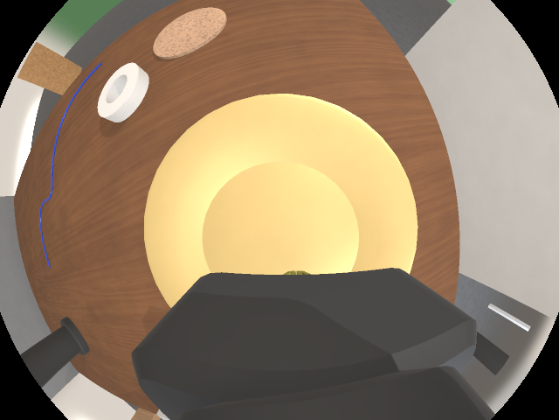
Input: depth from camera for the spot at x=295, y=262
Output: approx. 124 millimeters
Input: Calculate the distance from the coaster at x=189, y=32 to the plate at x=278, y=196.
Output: approx. 193 millimeters
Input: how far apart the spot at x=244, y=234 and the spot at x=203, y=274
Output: approx. 45 millimeters
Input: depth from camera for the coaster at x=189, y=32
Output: approx. 110 millimeters
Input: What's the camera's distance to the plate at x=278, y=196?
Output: approx. 121 millimeters
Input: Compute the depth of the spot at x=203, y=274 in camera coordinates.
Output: approx. 123 millimeters
